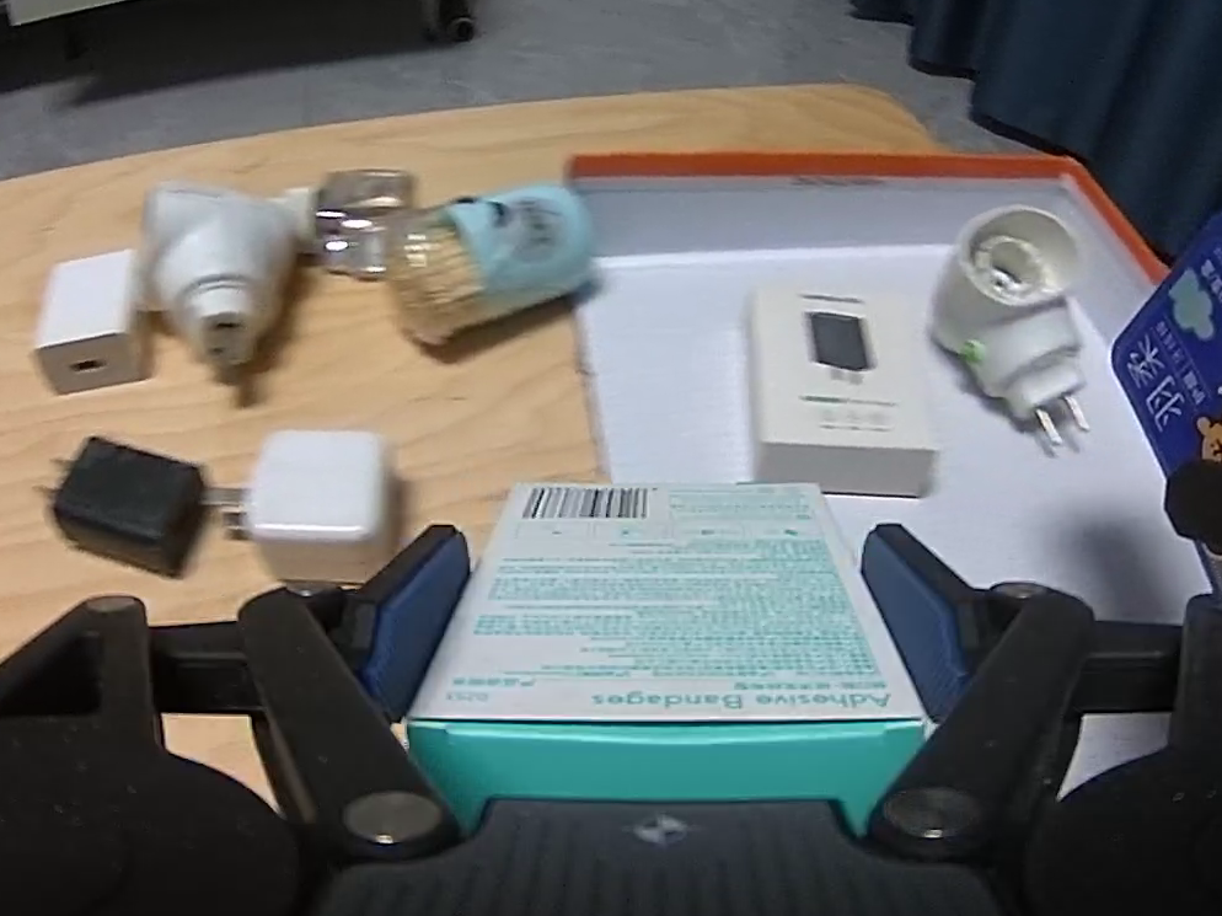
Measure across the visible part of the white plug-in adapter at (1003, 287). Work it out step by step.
Real size: about 7.8 cm
Edge pixels: (999, 207), (1010, 417)
Size in the image = sqrt((1010 - 999)^2 + (417 - 207)^2) = 210 px
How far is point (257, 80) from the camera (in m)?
1.19
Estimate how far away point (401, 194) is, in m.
0.36
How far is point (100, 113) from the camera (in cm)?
110.7
